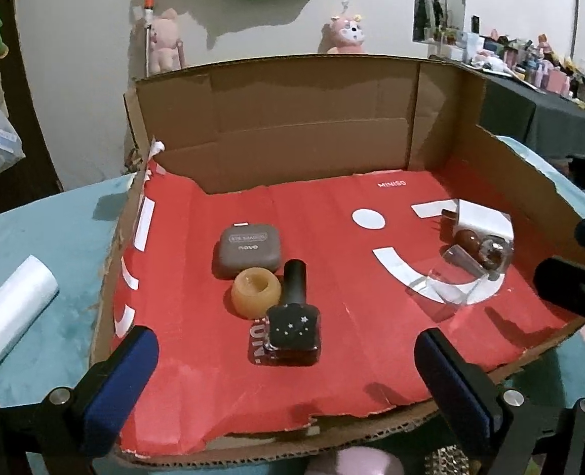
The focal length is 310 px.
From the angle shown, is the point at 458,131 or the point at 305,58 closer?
the point at 305,58

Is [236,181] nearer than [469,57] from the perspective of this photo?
Yes

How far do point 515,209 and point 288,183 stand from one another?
24.9 cm

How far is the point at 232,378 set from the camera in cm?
17.6

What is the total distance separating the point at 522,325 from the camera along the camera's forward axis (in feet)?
0.634

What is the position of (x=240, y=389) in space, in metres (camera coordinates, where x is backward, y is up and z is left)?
(-0.170, -0.091, 0.031)

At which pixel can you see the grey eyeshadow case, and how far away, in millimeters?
(247,251), 237 millimeters

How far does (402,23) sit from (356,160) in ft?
3.999

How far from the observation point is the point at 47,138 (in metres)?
1.102

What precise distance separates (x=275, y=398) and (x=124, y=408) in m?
0.111

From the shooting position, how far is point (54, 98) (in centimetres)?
99.5

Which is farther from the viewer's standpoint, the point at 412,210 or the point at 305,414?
the point at 412,210

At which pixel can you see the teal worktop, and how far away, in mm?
(33,241), 281 mm

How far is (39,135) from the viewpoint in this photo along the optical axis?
1043mm

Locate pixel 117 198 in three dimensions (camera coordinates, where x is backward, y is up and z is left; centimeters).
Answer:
(-33.8, 4.9, 21.3)

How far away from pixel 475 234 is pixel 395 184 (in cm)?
12.5

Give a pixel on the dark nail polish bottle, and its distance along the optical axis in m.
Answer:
(294, 322), 0.185 m

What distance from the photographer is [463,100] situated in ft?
1.005

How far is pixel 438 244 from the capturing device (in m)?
0.268

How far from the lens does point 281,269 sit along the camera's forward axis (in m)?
0.246
